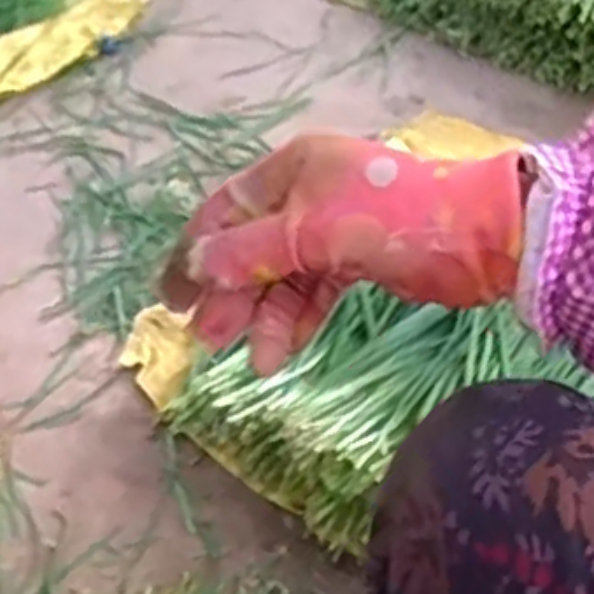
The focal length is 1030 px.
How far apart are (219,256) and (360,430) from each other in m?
0.431

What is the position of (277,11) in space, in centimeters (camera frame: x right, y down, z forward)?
(-2.1, -39.0, 148.7)

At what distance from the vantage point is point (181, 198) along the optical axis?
3.940 feet

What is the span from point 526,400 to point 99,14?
49.02 inches

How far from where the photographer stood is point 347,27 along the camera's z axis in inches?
57.28

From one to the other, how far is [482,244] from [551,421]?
0.070m

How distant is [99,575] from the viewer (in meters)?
0.852

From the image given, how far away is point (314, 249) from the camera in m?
0.387

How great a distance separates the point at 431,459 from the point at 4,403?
0.720 m

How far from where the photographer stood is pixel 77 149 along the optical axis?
1289 mm

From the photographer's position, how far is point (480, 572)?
0.342 metres

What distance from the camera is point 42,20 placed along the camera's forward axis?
4.885 ft

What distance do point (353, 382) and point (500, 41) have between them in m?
0.732

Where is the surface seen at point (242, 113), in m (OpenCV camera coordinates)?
(-0.063, -0.224, 1.326)

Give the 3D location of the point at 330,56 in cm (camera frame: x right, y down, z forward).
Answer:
(4.8, -31.2, 140.3)

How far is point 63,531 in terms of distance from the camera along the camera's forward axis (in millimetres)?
885

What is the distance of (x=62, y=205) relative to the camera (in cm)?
121.5
